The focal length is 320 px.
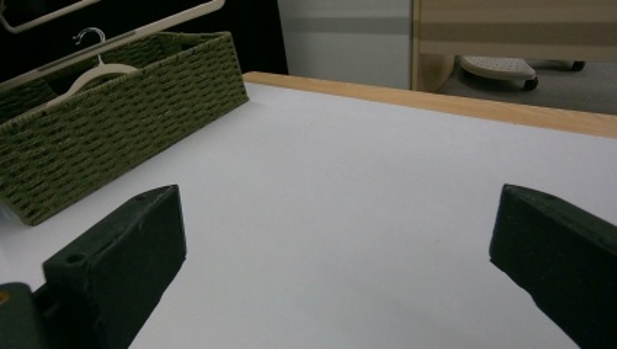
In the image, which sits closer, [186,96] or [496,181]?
[496,181]

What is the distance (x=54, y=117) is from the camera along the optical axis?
374mm

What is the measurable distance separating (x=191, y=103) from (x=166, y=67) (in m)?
0.065

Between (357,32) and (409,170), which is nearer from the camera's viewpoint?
(409,170)

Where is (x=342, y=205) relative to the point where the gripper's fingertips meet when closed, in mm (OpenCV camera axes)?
(27, 26, 214)

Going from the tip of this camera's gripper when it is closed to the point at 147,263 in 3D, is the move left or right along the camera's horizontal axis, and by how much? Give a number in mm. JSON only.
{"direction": "left", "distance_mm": 47}

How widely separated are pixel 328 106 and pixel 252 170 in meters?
0.183

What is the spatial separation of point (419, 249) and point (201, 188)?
0.867 ft

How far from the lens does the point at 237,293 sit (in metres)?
0.265

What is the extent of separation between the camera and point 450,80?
186.0cm

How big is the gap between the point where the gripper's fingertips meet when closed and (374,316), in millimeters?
156

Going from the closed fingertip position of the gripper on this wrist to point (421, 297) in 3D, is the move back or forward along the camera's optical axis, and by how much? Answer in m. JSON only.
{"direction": "forward", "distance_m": 0.122}

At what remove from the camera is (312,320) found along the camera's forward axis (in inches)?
9.25

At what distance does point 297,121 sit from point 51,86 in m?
0.462

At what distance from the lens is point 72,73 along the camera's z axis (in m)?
0.586

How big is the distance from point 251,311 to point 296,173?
0.582 ft

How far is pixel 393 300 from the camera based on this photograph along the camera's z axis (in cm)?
23.6

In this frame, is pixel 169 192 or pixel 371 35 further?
pixel 371 35

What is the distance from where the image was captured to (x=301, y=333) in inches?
8.99

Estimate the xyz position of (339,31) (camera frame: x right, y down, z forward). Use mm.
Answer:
(160, -719, 1584)

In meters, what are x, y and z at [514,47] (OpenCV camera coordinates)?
(0.807, -0.496, 1.225)

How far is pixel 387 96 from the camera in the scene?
0.546 metres

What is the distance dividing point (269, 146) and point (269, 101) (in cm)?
15.8

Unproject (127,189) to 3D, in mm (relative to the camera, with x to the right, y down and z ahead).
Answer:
(-240, 21, 418)

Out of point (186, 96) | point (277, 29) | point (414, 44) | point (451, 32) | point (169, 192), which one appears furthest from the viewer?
point (277, 29)

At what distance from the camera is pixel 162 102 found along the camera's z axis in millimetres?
465

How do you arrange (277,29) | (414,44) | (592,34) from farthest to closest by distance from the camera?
1. (277,29)
2. (414,44)
3. (592,34)
